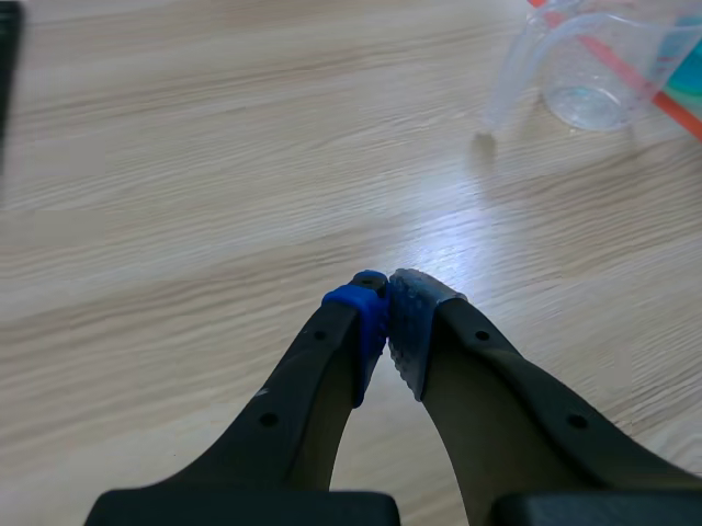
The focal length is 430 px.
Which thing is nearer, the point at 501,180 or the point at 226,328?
the point at 226,328

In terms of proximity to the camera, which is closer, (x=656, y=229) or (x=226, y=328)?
(x=226, y=328)

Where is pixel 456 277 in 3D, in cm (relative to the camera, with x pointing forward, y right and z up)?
(25.4, 6.0, -0.3)

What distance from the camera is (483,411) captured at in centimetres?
7.9

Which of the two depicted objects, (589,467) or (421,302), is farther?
(421,302)

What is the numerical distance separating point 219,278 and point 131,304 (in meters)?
0.05

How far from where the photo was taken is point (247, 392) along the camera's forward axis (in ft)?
0.70

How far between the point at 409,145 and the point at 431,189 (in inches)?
1.79

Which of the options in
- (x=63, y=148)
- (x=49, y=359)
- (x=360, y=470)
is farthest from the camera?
(x=63, y=148)

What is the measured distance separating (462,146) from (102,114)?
10.78 inches

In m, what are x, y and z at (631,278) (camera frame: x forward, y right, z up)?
(0.258, 0.167, -0.004)

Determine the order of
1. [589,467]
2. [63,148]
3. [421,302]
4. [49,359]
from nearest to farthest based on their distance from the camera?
[589,467] < [421,302] < [49,359] < [63,148]

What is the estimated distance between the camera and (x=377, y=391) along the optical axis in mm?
215

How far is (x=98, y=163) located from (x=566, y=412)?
1.076 ft

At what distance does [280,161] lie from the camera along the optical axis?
0.30 metres

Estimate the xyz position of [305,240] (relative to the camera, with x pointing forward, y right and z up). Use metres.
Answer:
(0.266, -0.030, 0.020)

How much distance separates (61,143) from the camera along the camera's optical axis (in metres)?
0.31

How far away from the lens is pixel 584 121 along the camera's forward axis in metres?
0.33

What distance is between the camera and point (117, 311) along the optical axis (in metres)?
0.23

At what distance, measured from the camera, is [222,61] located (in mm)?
370

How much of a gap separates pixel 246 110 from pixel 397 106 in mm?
119

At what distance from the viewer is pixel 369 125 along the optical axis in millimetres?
329

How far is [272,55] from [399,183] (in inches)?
7.34
